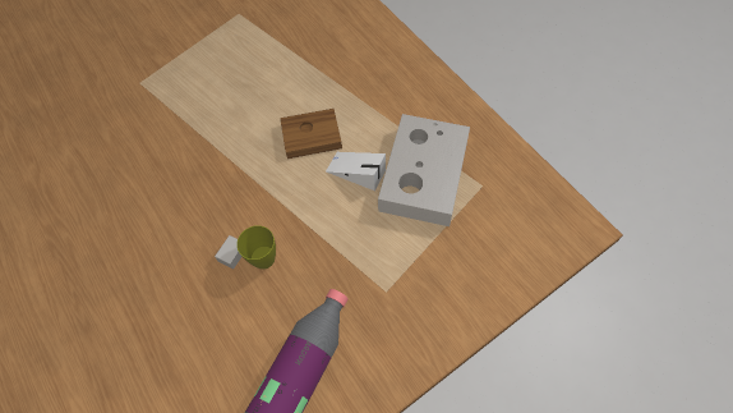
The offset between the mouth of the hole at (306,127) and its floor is 0.7 cm.
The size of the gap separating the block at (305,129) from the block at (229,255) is 17.0 cm.
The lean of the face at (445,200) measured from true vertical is 90 deg.
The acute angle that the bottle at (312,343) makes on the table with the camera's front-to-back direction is 31 deg.
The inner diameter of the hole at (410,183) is 3.9 cm.
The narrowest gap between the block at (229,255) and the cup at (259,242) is 1.1 cm.
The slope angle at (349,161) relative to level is 29 deg.
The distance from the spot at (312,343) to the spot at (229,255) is 20.6 cm.
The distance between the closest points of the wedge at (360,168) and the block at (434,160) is 0.7 cm.
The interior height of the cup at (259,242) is 5.5 cm.
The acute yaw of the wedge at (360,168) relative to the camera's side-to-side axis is 25 deg.
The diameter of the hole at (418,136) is 3.1 cm.
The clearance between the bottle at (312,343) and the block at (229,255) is 14.5 cm.
